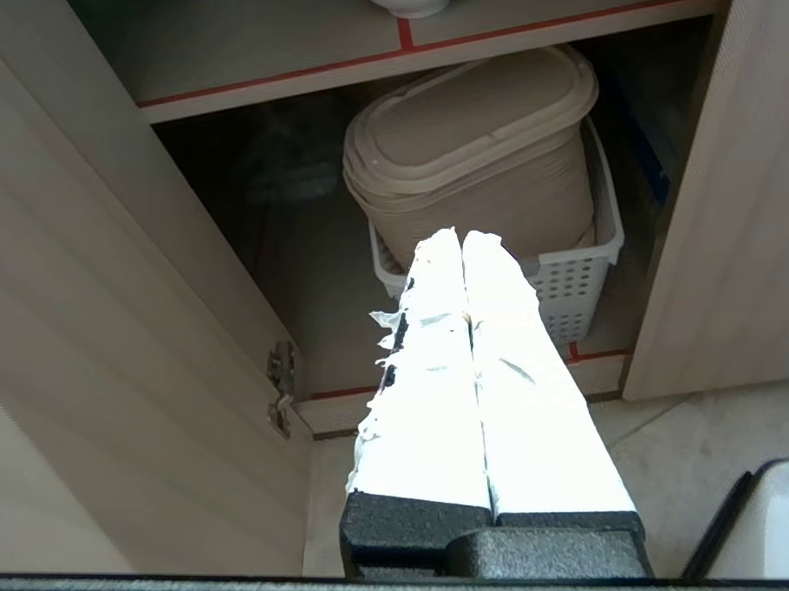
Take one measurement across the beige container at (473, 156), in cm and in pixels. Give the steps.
Real size ≈ 23.7 cm
Edge pixels: (344, 166), (583, 149)
Size in pixels = √((583 − 344)² + (166 − 149)²) = 240 px
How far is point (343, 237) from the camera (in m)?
0.93
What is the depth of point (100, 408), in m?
0.38
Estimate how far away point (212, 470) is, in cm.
50.3
